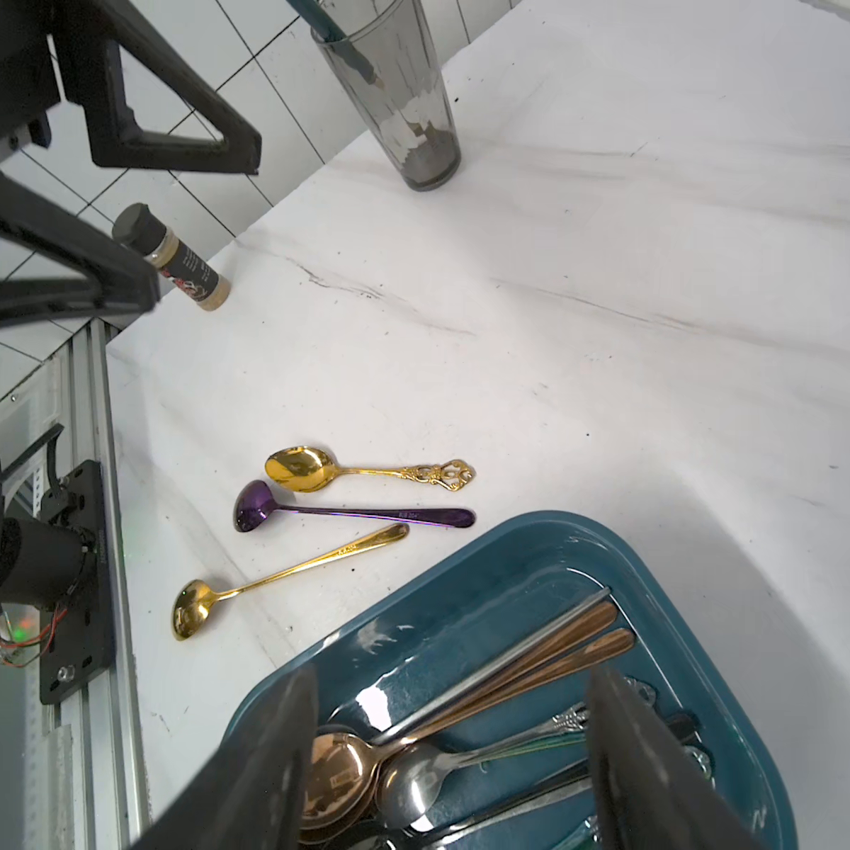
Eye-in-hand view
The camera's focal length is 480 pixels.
1. Given the fingertips' 400 mm straight-line range, does the purple handle near (x=455, y=518) lie in range? Answer yes or no.
yes
2. Should the gripper translate right or left in the image frame to decrease separation from the silver spoon near (x=412, y=777)?
left
3. Image-space vertical direction needed to move the purple handle near (x=455, y=518) onto the silver spoon near (x=412, y=777): up or down?
down
